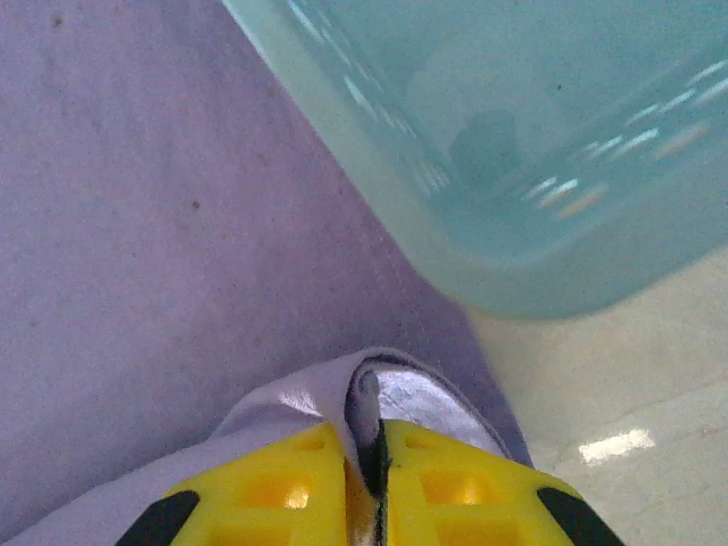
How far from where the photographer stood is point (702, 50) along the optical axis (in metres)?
0.12

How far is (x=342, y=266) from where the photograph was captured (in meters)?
0.15

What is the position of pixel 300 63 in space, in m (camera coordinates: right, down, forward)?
(-0.018, -0.067, 0.142)

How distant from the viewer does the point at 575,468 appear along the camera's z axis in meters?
0.15

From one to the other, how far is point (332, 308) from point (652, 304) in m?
0.10

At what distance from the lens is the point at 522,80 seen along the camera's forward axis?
0.13 metres

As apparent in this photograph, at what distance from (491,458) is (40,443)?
213mm

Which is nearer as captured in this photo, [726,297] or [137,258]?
[726,297]

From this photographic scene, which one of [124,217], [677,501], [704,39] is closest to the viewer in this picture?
[704,39]

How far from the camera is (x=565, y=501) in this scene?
0.06 m

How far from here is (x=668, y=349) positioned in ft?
0.44

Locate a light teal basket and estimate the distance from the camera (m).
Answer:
(546, 148), 0.131 m

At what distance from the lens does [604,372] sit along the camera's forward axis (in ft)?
0.46

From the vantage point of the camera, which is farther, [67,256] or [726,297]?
[67,256]

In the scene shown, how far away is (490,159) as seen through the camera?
0.14 metres

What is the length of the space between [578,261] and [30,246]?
0.20 m

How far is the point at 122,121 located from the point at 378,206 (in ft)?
0.32

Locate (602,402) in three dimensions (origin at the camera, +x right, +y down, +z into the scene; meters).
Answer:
(0.078, 0.041, 0.141)
